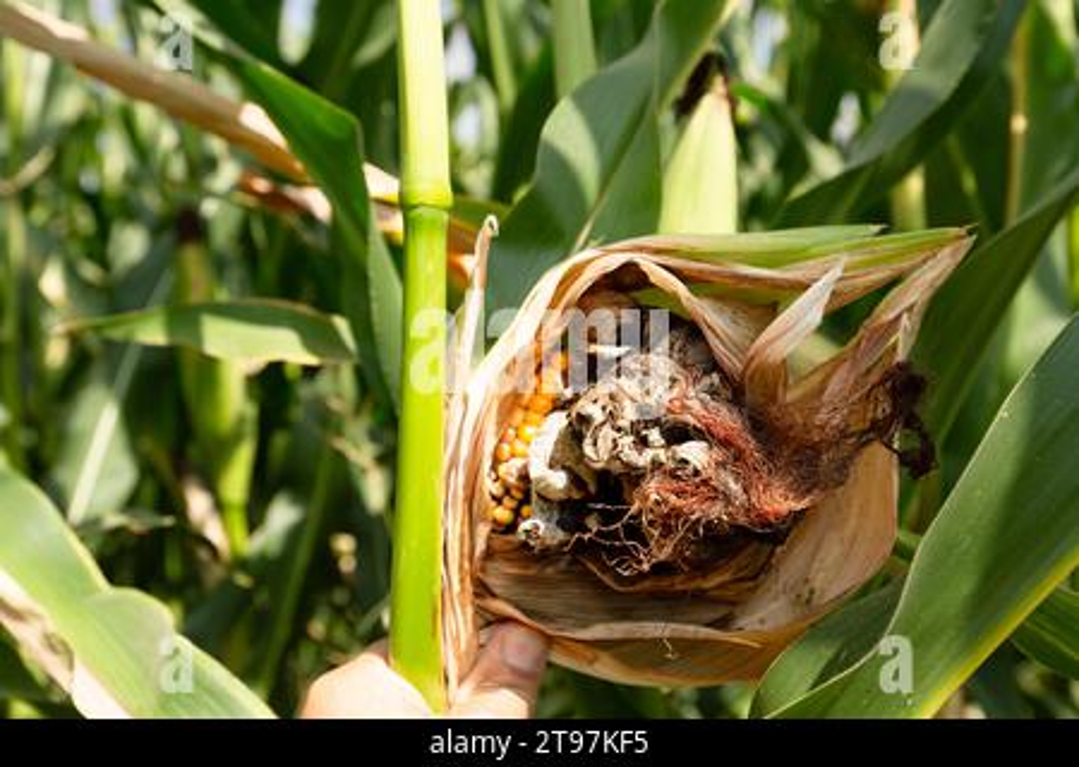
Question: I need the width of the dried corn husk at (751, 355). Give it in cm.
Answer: The real-world width of the dried corn husk at (751, 355) is close to 16.7 cm.

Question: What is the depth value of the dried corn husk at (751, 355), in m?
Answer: The estimated depth of the dried corn husk at (751, 355) from the camera is 0.721 m.

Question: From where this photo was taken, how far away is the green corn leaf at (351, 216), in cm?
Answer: From the lens, the green corn leaf at (351, 216) is about 87.6 cm away.

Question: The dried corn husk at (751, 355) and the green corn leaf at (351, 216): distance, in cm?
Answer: The distance of the dried corn husk at (751, 355) from the green corn leaf at (351, 216) is about 22.3 cm.

